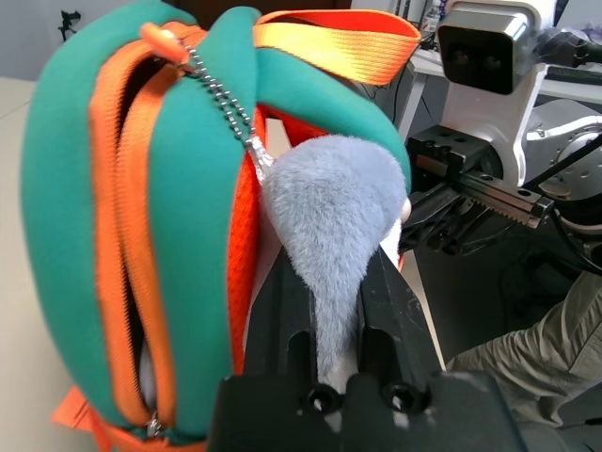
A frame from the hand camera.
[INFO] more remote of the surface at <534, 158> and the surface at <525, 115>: The surface at <534, 158>.
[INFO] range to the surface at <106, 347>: 13.9 centimeters.
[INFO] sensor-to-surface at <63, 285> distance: 13.1 centimeters.
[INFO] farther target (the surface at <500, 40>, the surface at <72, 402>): The surface at <72, 402>.
